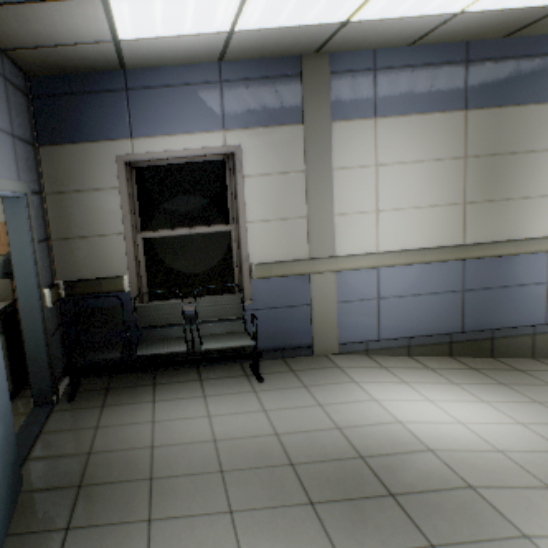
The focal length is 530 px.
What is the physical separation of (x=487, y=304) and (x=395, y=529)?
423 cm

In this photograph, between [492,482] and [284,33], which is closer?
[492,482]

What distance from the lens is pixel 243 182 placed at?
19.3 feet

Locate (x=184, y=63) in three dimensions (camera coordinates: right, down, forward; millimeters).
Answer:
(-974, -2165, 5542)

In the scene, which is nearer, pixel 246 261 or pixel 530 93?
pixel 246 261

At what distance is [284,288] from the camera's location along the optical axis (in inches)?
242

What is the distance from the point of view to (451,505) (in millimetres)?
3248

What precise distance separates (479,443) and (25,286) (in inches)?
160

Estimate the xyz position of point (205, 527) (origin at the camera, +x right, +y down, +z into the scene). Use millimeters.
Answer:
(-413, 1493, 2988)

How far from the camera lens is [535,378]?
603 centimetres

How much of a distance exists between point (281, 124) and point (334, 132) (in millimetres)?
588

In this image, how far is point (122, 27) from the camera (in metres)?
4.20

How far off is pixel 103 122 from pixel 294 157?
6.90 feet

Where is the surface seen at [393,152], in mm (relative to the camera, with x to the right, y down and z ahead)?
(1241, -1307, 6228)

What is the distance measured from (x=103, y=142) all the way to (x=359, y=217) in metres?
2.94

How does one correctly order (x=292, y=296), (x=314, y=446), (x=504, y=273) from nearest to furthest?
1. (x=314, y=446)
2. (x=292, y=296)
3. (x=504, y=273)

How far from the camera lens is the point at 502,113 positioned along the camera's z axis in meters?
6.43

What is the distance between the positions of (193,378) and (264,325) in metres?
1.07

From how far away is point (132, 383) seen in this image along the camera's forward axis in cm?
551

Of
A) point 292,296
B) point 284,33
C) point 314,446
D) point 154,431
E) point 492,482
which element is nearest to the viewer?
point 492,482

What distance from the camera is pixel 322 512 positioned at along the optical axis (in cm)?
316

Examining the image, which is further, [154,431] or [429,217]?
[429,217]

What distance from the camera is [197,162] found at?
5.94m
